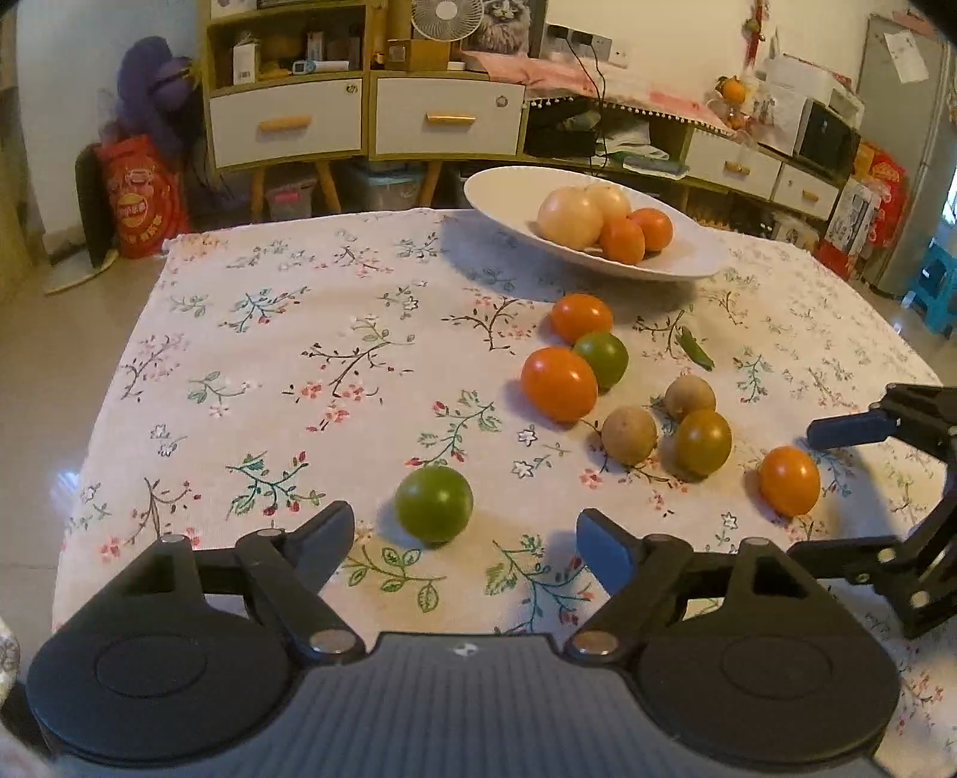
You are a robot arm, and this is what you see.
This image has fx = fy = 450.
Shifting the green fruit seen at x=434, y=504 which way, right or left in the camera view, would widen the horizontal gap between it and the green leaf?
Left
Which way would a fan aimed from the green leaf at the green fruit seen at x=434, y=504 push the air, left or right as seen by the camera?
Left
